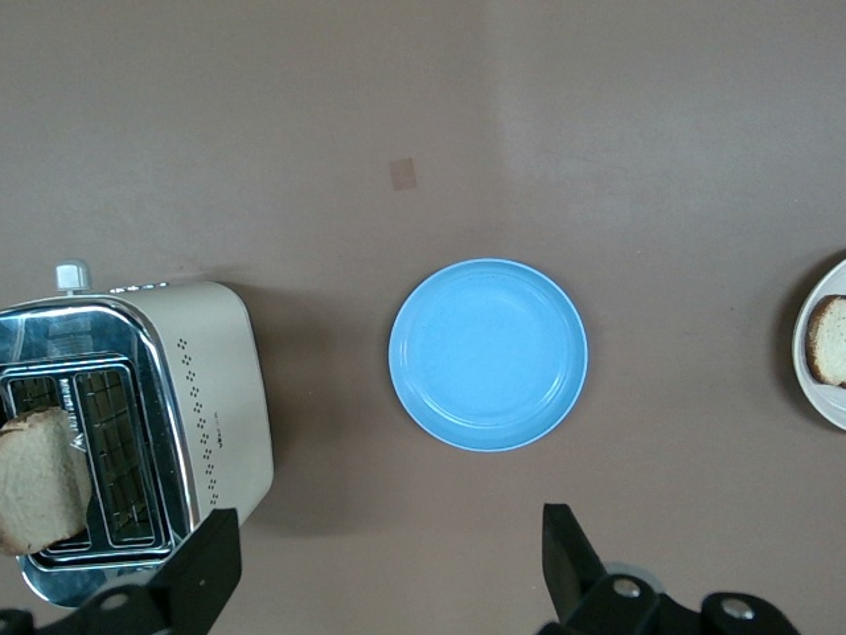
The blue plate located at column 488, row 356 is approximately 200 millimetres in width.
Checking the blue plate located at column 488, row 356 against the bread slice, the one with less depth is the bread slice.
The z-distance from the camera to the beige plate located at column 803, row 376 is 501 millimetres.
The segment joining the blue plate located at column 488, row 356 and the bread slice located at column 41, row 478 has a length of 390 millimetres.
